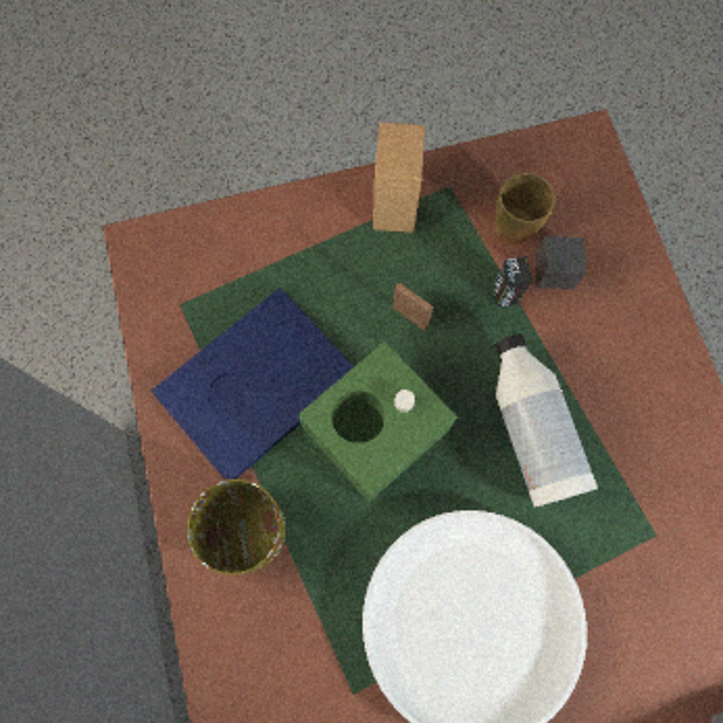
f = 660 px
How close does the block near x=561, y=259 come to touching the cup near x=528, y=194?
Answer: 11 millimeters
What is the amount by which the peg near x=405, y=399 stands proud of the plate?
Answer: 11 millimeters
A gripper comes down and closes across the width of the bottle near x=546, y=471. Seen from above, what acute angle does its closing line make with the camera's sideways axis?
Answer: 16 deg
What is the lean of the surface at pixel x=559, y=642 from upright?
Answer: 68 deg
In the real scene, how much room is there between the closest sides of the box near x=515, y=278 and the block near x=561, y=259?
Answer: 23 millimeters
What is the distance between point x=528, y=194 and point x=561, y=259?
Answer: 87 millimeters
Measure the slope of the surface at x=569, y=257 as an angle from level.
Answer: 0 deg
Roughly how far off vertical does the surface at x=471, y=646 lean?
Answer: 90 deg
